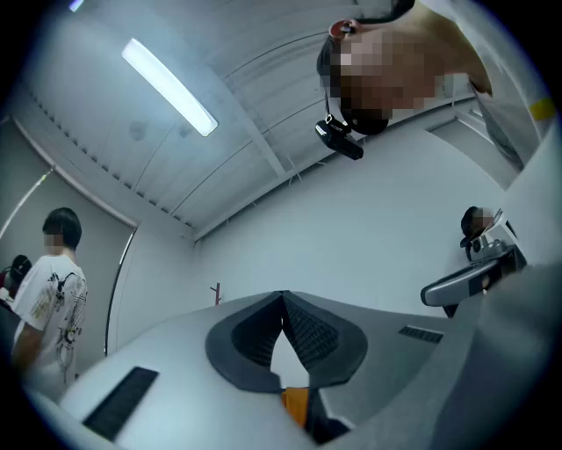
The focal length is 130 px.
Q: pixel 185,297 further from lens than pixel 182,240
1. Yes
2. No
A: 2
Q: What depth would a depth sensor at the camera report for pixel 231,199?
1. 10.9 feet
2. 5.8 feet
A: 2
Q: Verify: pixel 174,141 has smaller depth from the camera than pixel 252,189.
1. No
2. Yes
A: 2
